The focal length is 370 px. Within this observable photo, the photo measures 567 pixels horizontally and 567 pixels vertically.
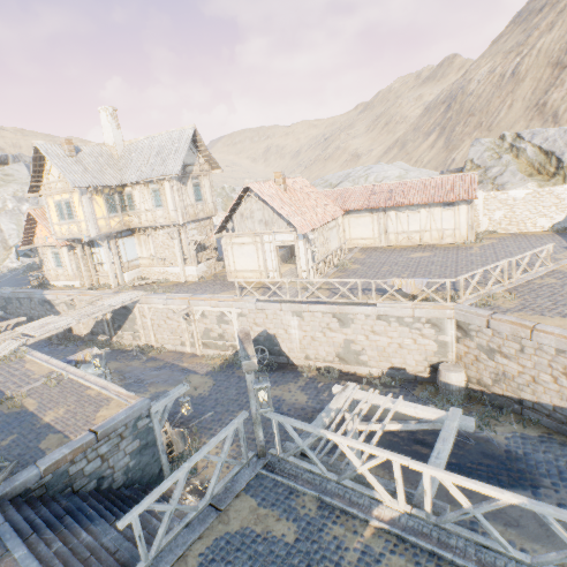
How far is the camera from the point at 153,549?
618 centimetres

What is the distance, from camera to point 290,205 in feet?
69.1

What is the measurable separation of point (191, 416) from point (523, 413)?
12453 mm

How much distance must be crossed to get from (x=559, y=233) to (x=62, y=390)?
29462 mm

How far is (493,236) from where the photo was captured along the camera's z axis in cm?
2654

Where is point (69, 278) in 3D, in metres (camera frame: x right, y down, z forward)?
(-16.66, -0.45, 27.88)

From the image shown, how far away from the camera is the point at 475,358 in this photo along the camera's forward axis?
14.7 m

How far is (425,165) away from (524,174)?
120 feet

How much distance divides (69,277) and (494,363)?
28179 millimetres

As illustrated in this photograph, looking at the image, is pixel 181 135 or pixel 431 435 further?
pixel 181 135

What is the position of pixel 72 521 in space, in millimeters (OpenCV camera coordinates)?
(-4609, 5142, 8063)

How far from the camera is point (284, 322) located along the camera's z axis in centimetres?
1847

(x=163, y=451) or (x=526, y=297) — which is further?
(x=526, y=297)

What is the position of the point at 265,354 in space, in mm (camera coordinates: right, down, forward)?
(-971, 3599, 19174)

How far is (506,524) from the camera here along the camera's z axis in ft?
32.4

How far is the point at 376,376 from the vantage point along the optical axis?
17.1 m

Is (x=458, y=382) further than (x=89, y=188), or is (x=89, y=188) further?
(x=89, y=188)

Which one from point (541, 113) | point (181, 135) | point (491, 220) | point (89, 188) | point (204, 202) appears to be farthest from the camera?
point (541, 113)

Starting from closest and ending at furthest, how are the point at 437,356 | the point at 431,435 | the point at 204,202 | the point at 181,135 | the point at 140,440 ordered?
the point at 140,440 → the point at 431,435 → the point at 437,356 → the point at 181,135 → the point at 204,202

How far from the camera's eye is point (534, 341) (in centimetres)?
1263

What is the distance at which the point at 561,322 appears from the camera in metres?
12.9

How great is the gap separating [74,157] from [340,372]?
67.7ft

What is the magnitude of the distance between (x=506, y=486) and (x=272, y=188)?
16902 mm
